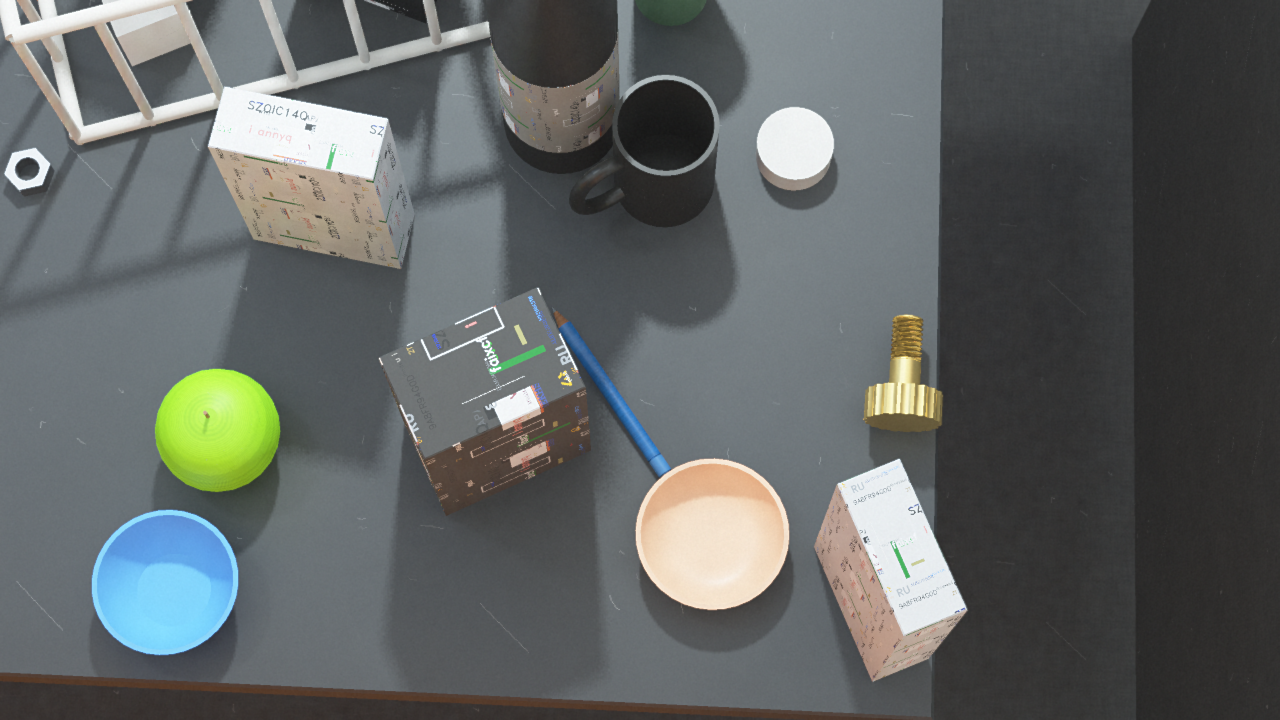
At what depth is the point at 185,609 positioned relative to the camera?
4.874ft

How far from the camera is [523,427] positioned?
138.5 centimetres

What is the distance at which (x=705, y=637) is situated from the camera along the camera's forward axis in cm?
148.5

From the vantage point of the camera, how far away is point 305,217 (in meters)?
1.482

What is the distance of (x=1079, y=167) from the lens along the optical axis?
100.57 inches

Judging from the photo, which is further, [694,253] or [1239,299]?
[1239,299]

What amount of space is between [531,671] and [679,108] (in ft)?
1.193

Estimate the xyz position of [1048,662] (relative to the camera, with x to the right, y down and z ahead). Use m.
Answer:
(0.409, 0.303, 2.416)

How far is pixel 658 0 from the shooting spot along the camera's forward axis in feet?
5.064

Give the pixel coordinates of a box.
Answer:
(313, 176)

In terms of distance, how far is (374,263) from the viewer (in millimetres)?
1547

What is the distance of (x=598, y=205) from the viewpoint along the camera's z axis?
1527 millimetres

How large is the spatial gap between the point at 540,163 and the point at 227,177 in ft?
0.710

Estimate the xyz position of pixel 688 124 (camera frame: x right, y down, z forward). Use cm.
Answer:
(3.1, -15.0, 153.8)

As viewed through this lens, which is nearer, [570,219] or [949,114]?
[570,219]

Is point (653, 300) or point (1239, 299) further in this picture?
point (1239, 299)

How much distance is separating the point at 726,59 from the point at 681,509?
304 millimetres

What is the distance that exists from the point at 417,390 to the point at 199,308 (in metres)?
0.242

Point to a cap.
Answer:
(794, 148)
